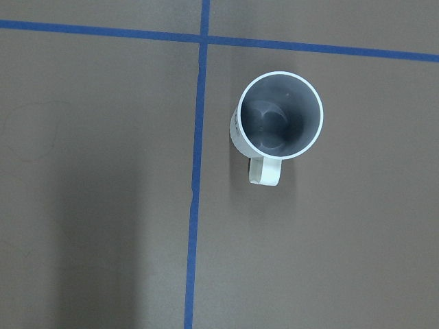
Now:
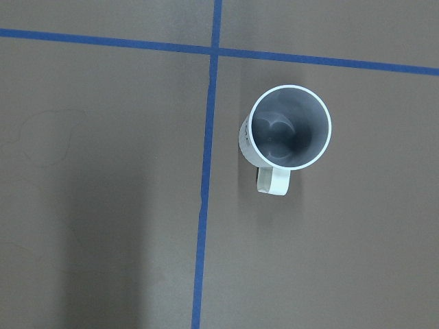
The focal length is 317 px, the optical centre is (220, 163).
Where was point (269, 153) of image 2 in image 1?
[261, 144]
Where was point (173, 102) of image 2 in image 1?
[162, 92]
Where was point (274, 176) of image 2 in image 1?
[265, 166]
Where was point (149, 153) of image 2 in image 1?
[138, 145]
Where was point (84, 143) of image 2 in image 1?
[70, 136]
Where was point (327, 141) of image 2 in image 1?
[319, 129]
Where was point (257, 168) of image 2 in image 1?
[249, 158]
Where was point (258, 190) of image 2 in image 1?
[250, 181]
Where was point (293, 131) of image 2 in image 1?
[285, 121]
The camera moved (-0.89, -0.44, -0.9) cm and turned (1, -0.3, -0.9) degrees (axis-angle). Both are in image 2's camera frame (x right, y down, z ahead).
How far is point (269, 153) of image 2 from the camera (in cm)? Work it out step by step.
Same point in image 1: (261, 144)
Lens distortion: small
Corrected for the turn = (261, 144) rotated by (-1, 0.3, 0.9) degrees = (263, 150)
Parallax in x = 263 - 269 = -6 px, too small to triangulate
Estimated depth ~ 39.8 cm
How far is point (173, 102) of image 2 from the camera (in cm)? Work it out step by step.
Same point in image 1: (162, 92)
Lens distortion: small
Corrected for the turn = (162, 92) rotated by (-1, 0.3, 0.9) degrees = (165, 97)
Parallax in x = 165 - 173 = -8 px, too small to triangulate
Estimated depth ~ 39.5 cm
